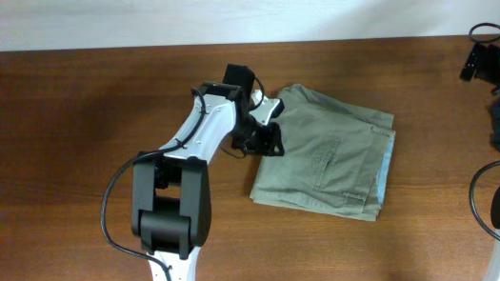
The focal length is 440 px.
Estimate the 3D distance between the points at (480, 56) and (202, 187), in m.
0.556
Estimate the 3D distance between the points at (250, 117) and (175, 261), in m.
0.346
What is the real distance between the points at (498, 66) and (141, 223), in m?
0.628
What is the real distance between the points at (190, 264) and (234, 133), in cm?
29.2
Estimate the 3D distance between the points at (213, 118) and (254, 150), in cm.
23.2
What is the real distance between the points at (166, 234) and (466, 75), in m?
0.587
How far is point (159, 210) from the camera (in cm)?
57.7
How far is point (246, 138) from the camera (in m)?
0.849
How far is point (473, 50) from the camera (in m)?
0.792
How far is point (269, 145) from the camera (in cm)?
87.0
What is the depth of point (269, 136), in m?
0.877
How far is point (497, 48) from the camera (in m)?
0.771
